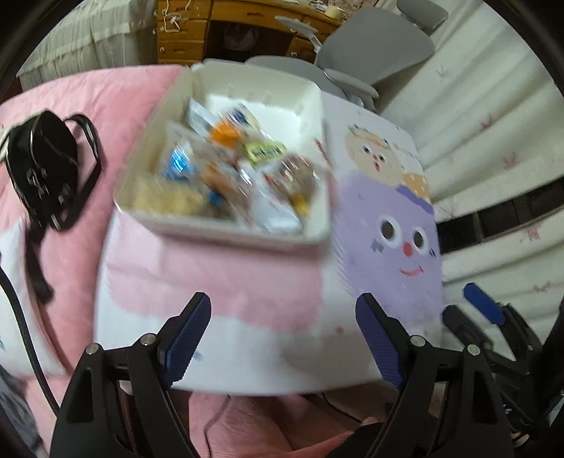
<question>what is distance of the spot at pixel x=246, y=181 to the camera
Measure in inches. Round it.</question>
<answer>Approximately 10in.</answer>
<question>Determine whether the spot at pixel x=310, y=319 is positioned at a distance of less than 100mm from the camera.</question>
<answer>No.</answer>
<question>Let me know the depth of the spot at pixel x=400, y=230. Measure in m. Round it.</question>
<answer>Maybe 0.40m.</answer>
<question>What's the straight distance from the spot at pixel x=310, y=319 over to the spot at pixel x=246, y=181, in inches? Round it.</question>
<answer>About 8in.</answer>
